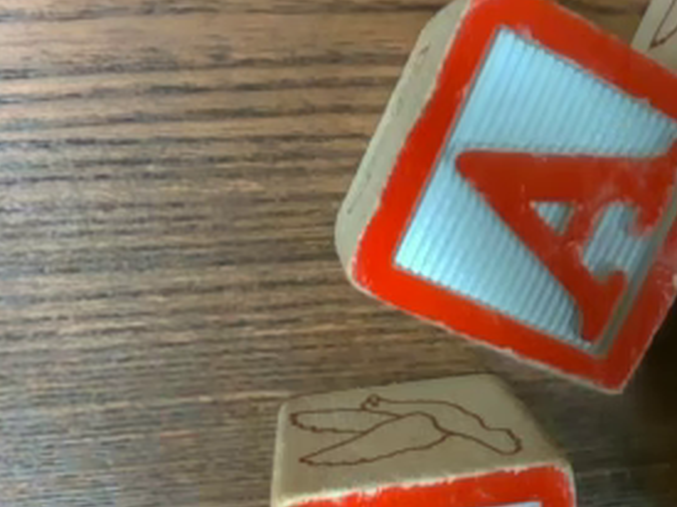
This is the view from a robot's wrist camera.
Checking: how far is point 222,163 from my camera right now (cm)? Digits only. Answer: 9.9
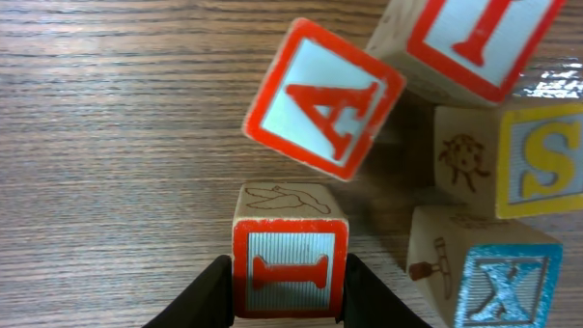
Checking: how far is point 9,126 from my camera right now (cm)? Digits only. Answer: 9.6
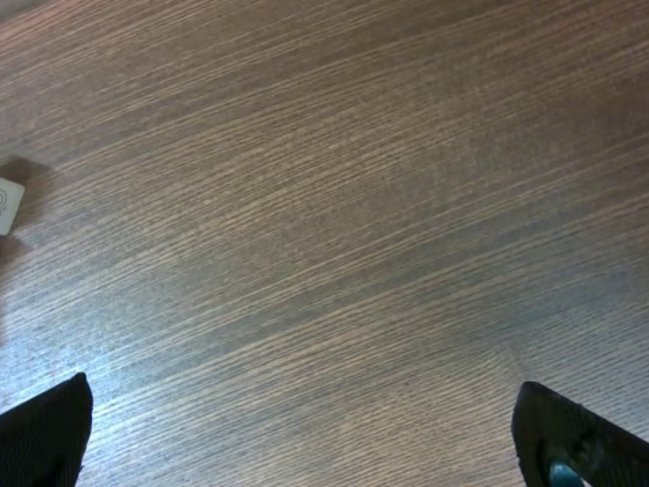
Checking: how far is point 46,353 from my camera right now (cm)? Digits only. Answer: 22.7
